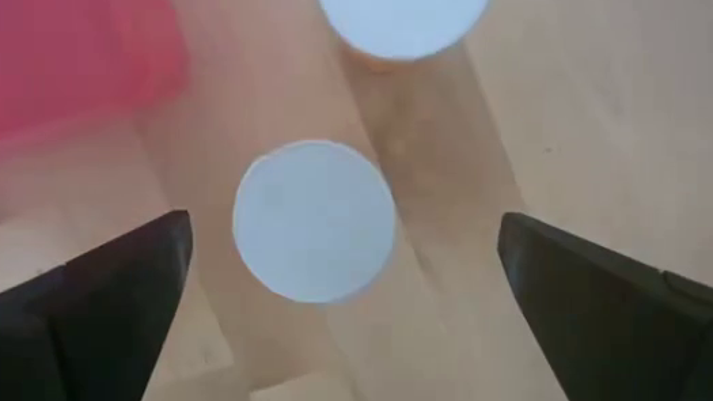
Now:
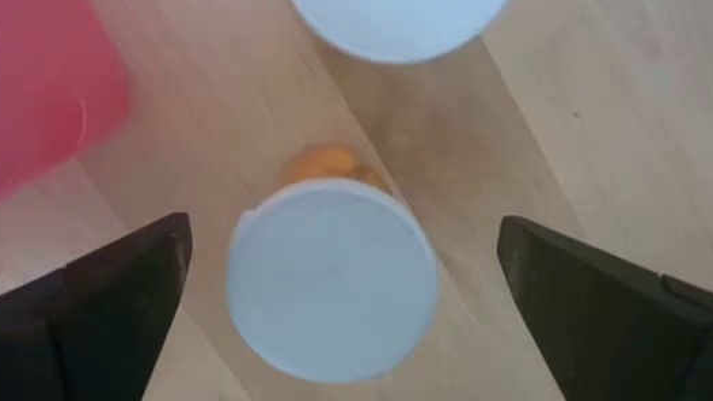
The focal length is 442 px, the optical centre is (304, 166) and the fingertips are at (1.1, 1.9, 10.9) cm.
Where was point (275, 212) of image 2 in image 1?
[281, 158]
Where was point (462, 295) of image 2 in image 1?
[430, 289]
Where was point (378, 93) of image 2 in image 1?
[384, 107]
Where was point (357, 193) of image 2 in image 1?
[347, 152]
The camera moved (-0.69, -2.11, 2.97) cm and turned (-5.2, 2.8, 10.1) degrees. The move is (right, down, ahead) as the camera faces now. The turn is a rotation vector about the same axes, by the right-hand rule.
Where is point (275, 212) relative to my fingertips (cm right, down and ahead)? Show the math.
Same point in image 1: (281, 158)
Lens distortion: small
With the camera's turn undone = (281, 158) rotated by (5.2, -2.8, -10.1) degrees = (255, 124)
Shift in y = 124 - 212 = -88 px
Pixels from centre = 124 - 166 = -42 px
Depth = (focal length * move down - pixels from centre * move ahead) / shift = (442 * (-2.11) - (-42) * 2.97) / (-88) = (-932.62 - (-124.74)) / (-88) = -807.88 / (-88) = 9.2 cm
Right of the camera = (x - centre x) * depth / focal length = (275 - 304) * 9.2 / 442 = -0.6 cm
Down from the camera = (y - centre y) * depth / focal length = (212 - 166) * 9.2 / 442 = 1.0 cm
From the fingertips = (right, down, depth) - fingertips = (-0.6, 1.0, 9.2) - (1.1, 1.9, 10.9) = (-1.7, -0.9, -1.7) cm
Between the fingers? maybe
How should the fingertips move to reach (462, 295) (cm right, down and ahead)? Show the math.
Same point in image 1: (430, 289)
Lens distortion: small
With the camera's turn undone = (430, 289) rotated by (5.2, -2.8, -10.1) degrees = (420, 224)
Shift in y = 224 - 295 = -71 px
Pixels from centre = 224 - 166 = 58 px
Depth = (focal length * move down - pixels from centre * move ahead) / shift = (442 * (-2.11) - 58 * 2.97) / (-71) = (-932.62 - 172.26) / (-71) = -1104.88 / (-71) = 15.6 cm
Right of the camera = (x - centre x) * depth / focal length = (462 - 304) * 15.6 / 442 = 5.6 cm
Down from the camera = (y - centre y) * depth / focal length = (295 - 166) * 15.6 / 442 = 4.6 cm
From the fingertips = (right, down, depth) - fingertips = (5.6, 4.6, 15.6) - (1.1, 1.9, 10.9) = (4.5, 2.7, 4.7) cm
Between the fingers? no
